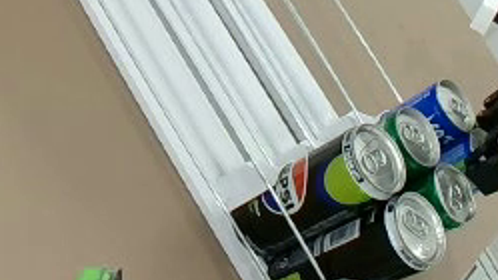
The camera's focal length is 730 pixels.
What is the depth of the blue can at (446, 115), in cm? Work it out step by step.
Physical span: about 5.4 cm
Endpoints: (424, 90), (465, 137)
Span in pixels = sqrt((465 - 424)^2 + (137 - 90)^2) = 62 px
Depth = focal length * physical span / span in pixels = 730 * 5.4 / 62 = 63.6 cm
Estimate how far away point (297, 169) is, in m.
0.513
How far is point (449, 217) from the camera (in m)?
0.518
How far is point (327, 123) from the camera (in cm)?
70.4
